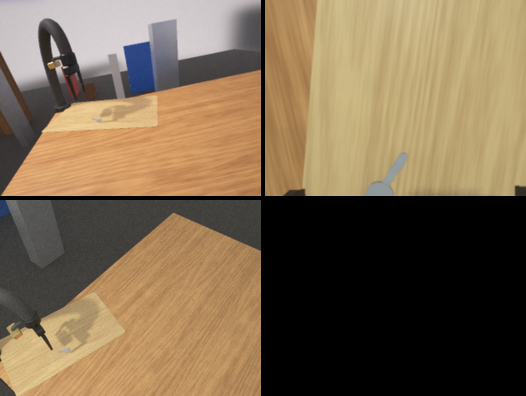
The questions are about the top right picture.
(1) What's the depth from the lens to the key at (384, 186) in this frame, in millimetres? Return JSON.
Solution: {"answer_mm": 266}
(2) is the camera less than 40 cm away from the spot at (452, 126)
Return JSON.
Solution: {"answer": true}
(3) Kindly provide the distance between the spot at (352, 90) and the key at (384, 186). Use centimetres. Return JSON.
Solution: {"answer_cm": 8.9}
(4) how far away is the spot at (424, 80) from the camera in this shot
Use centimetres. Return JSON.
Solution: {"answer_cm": 25.2}
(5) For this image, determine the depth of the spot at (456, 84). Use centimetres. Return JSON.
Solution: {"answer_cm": 25.0}
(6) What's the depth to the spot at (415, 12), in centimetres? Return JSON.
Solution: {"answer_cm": 24.4}
